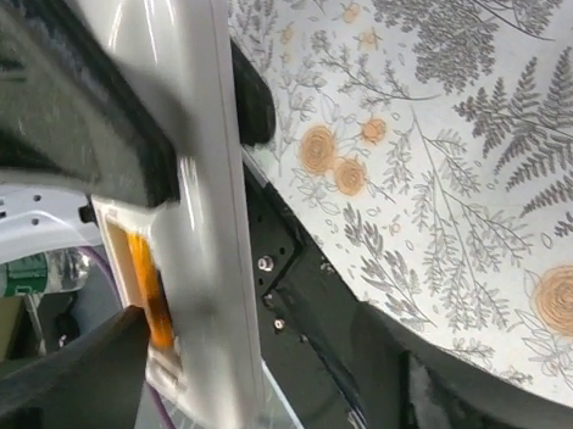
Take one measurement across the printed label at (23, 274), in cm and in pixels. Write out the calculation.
True size ≈ 5.2 cm
Opposite edges: (6, 276), (47, 273)
Size in pixels = √((47 - 6)² + (276 - 273)²) = 41 px
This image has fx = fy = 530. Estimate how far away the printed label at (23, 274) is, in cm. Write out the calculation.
Depth = focal length · true size / size in pixels = 530 · 5.2 / 41 = 67.2 cm
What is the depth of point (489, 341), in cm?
32.8
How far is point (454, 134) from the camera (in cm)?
34.0
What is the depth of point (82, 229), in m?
0.403
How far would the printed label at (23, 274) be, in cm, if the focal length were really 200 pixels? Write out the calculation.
Depth = focal length · true size / size in pixels = 200 · 5.2 / 41 = 25.4 cm
